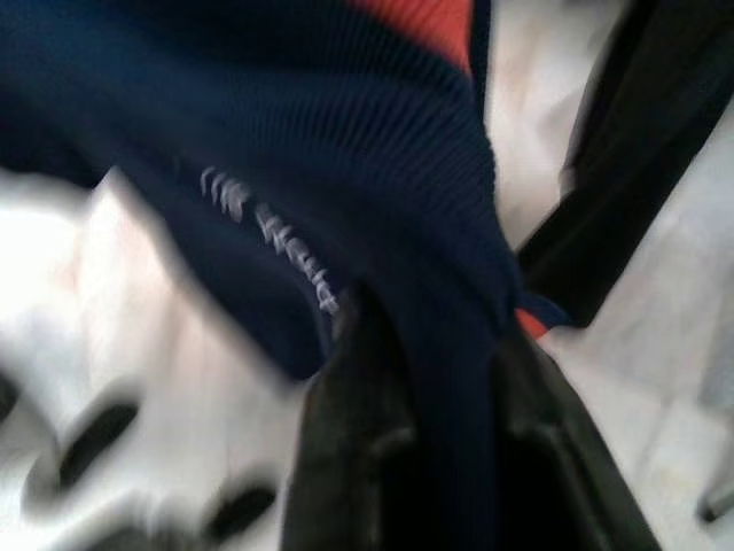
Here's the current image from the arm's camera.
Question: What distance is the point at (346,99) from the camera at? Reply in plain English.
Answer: Seen from the camera, the point at (346,99) lies at a depth of 7 cm.

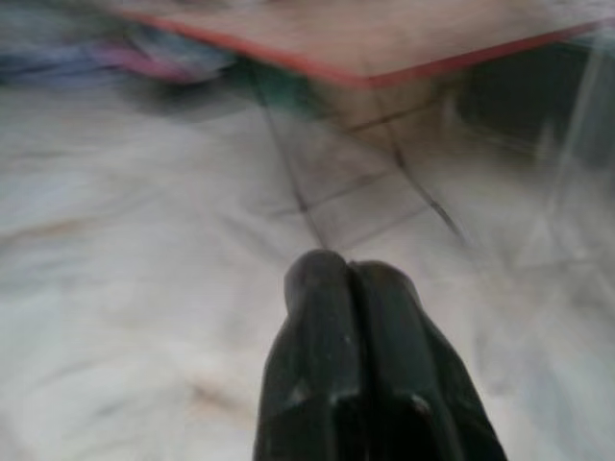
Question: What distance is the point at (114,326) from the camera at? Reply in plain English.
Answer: Seen from the camera, the point at (114,326) lies at a depth of 92 cm.

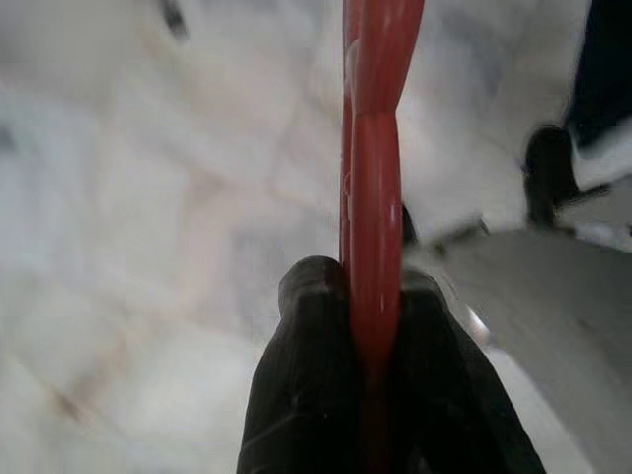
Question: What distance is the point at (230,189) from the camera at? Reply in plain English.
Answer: Seen from the camera, the point at (230,189) lies at a depth of 65 cm.

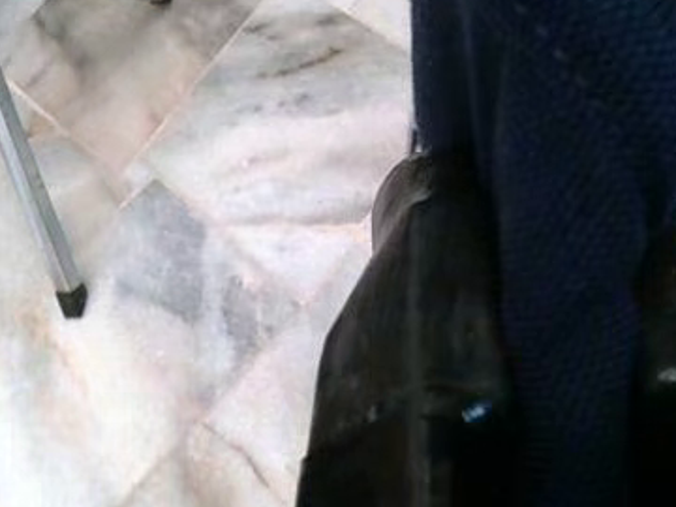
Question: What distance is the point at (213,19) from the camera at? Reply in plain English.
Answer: Seen from the camera, the point at (213,19) lies at a depth of 105 cm.

